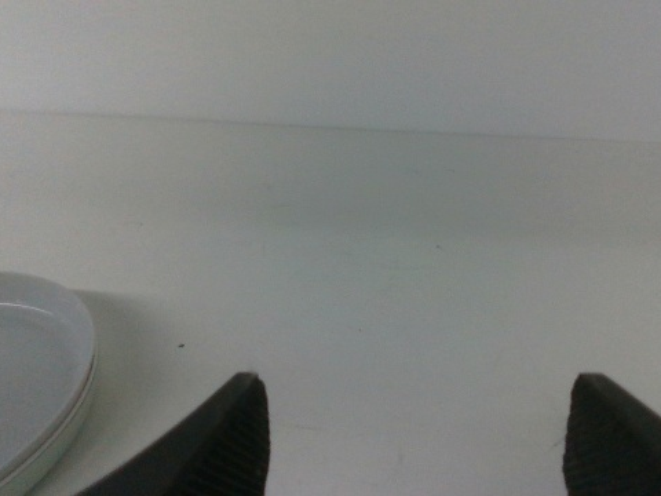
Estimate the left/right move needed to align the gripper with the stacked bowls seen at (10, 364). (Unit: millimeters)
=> left by 211mm
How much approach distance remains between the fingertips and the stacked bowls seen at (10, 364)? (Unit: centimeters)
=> 19.3cm
